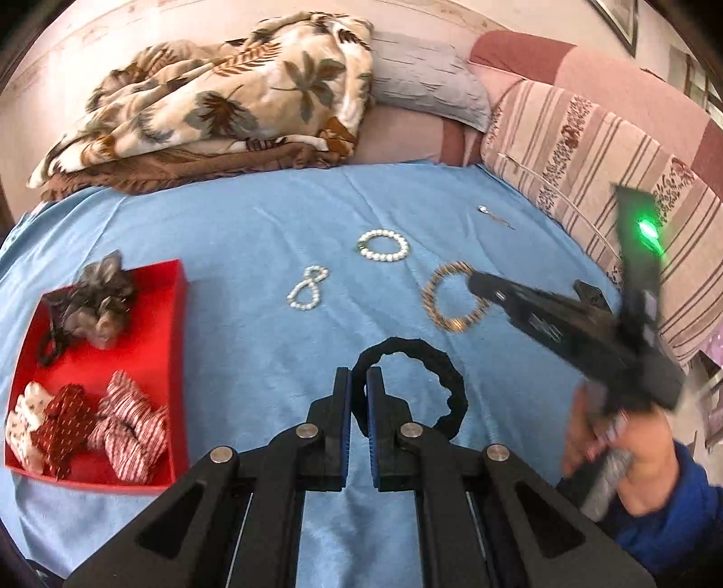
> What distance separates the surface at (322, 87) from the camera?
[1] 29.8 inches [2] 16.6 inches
[2] 16.6 inches
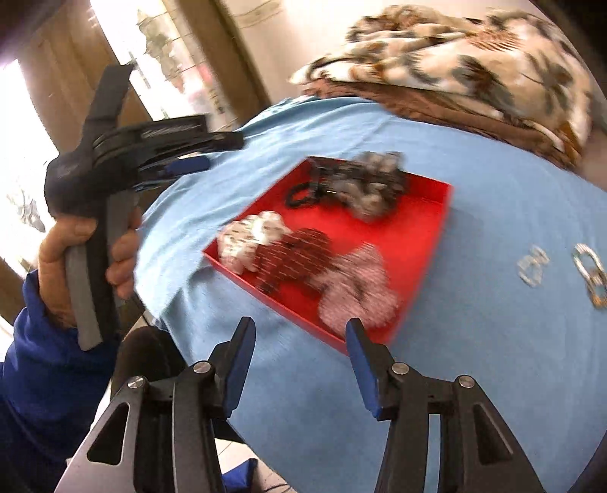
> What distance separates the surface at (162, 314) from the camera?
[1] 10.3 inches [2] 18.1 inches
[1] 10.3 inches
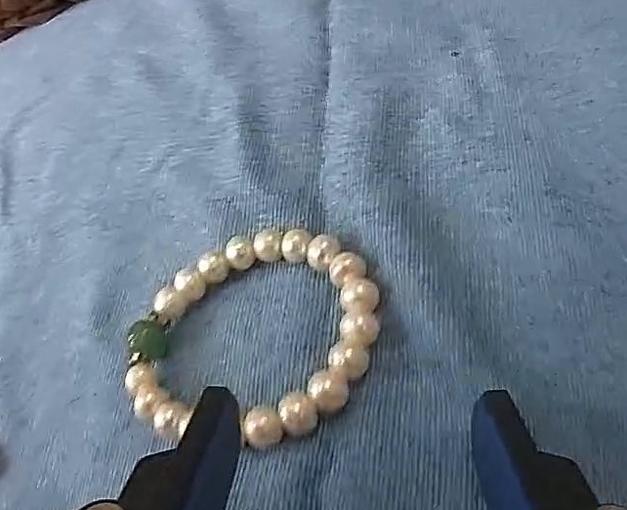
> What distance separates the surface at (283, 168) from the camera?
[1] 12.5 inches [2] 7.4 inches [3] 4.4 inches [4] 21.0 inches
[2] 7.4 inches
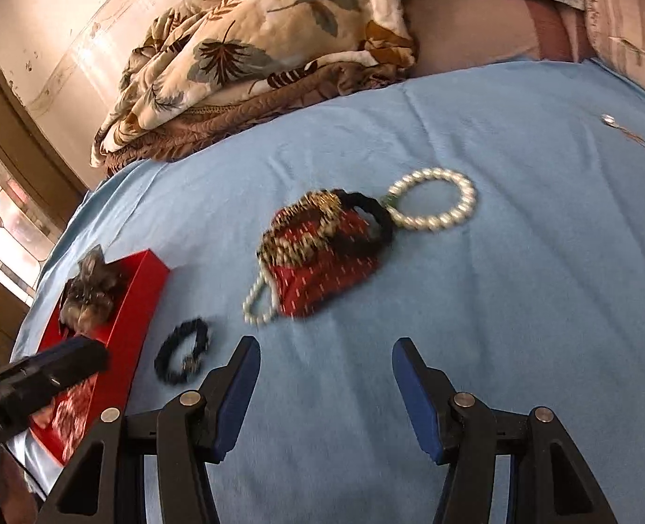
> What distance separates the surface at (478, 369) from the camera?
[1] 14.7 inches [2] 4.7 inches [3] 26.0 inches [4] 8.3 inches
[2] 4.7 inches
